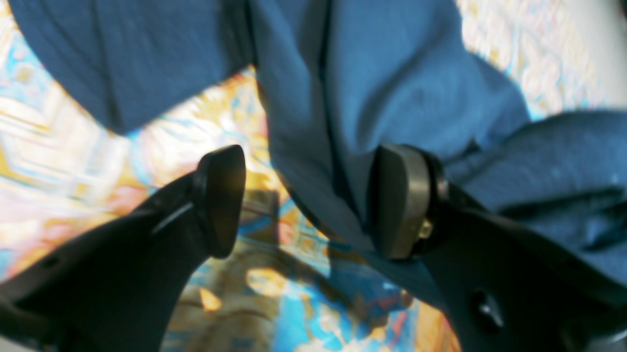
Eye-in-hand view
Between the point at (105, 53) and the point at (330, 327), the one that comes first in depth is the point at (105, 53).
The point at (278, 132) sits 14 cm from the camera.
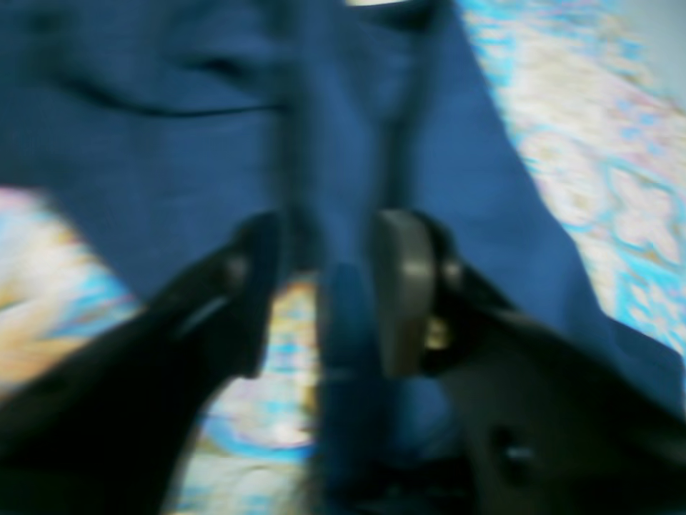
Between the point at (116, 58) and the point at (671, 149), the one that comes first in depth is the point at (116, 58).
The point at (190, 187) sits 20 cm from the camera.
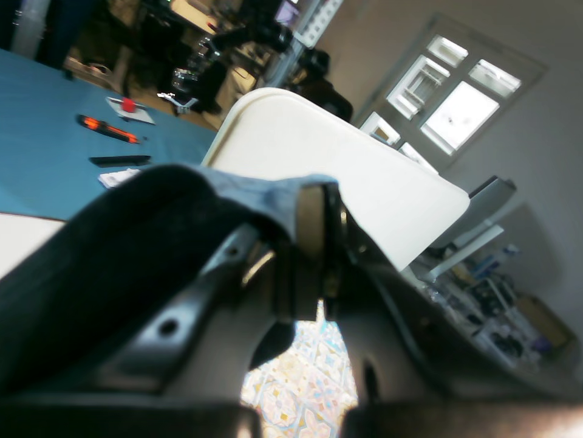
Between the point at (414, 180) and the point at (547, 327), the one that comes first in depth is the point at (414, 180).
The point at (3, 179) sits 68 cm from the camera.
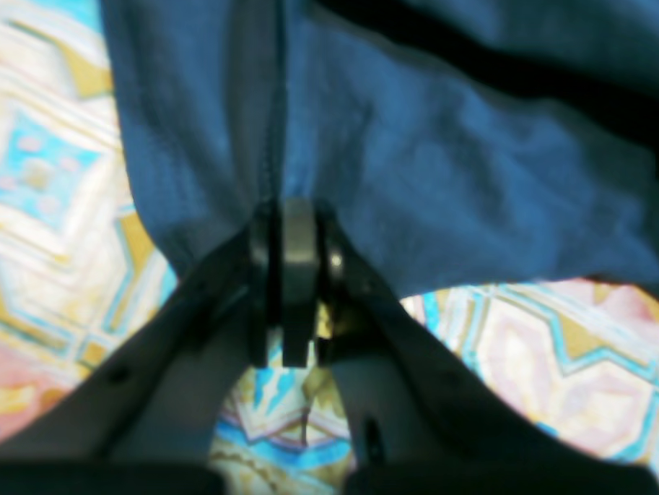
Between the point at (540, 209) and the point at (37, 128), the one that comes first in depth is the point at (37, 128).
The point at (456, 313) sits 13 cm from the camera.
